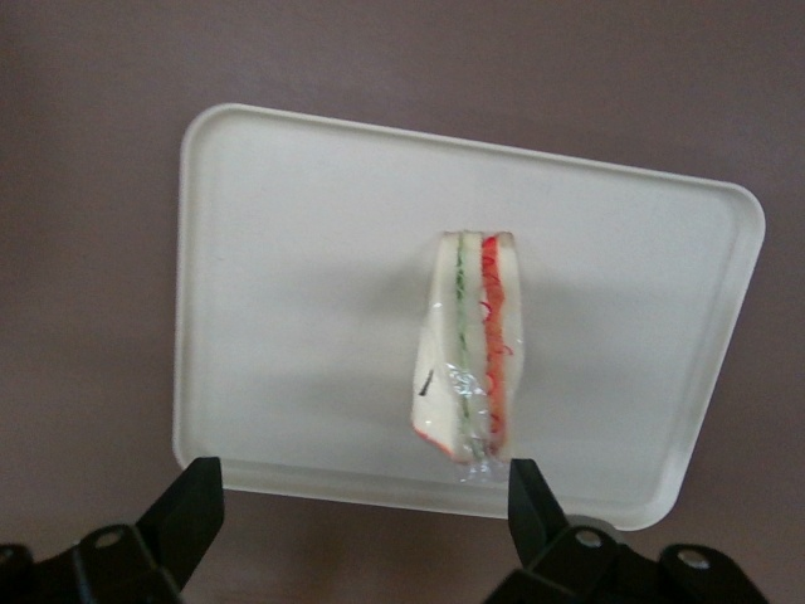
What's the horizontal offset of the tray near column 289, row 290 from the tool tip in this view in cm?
left by 6.5 cm

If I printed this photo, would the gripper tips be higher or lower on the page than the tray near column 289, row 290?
lower

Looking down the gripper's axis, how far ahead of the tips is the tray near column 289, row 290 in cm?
17.5 cm

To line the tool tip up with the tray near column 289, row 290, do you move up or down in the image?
up

